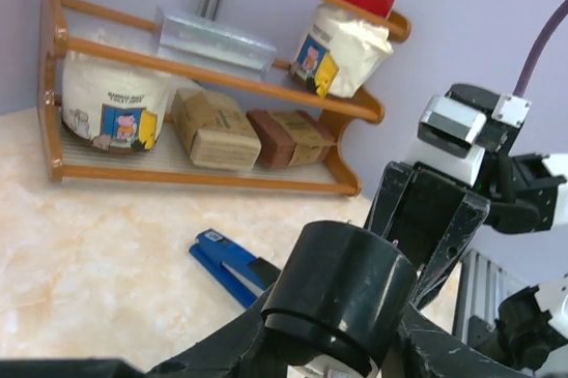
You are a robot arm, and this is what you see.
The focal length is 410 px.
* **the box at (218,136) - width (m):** 0.124
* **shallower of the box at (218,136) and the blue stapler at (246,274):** blue stapler
